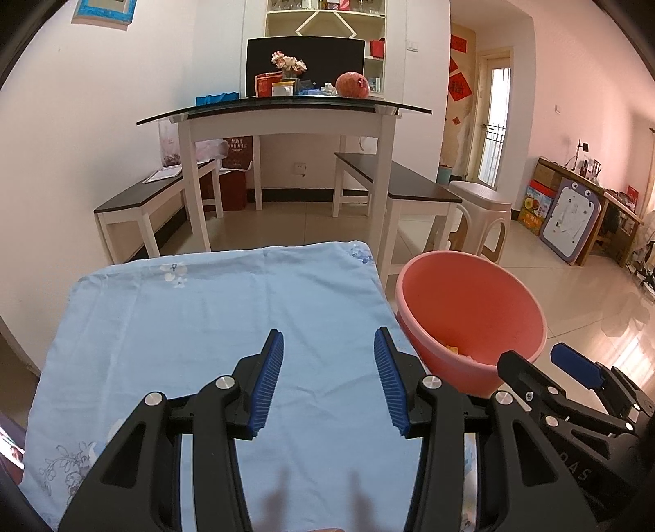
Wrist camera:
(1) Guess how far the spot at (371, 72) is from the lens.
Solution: 143cm.
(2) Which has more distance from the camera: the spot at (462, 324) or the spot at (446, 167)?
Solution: The spot at (446, 167).
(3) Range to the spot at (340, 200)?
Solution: 169cm.
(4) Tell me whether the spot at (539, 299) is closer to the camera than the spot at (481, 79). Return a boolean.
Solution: True
